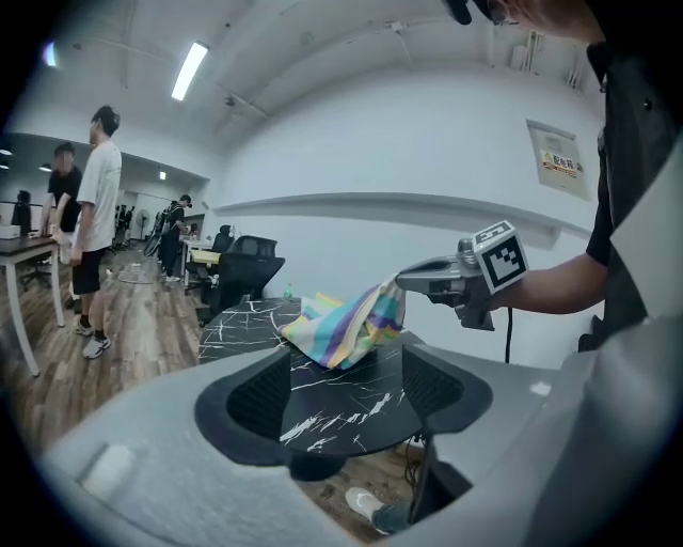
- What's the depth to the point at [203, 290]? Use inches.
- Roughly 45.2 inches.
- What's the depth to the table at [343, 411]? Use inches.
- Roughly 9.6 inches.
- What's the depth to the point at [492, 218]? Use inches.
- Roughly 31.5 inches.
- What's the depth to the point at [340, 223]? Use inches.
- Roughly 53.2 inches.
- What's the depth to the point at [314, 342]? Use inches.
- Roughly 14.6 inches.
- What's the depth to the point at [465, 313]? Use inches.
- Roughly 8.4 inches.
